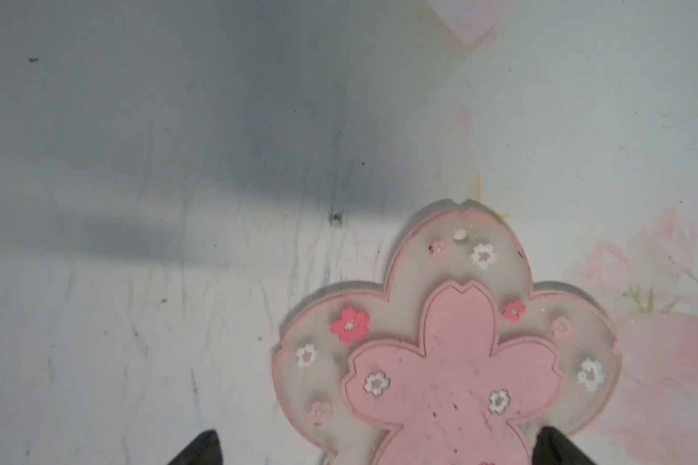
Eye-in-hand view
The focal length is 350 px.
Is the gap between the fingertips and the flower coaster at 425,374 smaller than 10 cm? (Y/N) Y.
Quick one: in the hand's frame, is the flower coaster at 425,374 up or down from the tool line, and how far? 3.5 cm down.
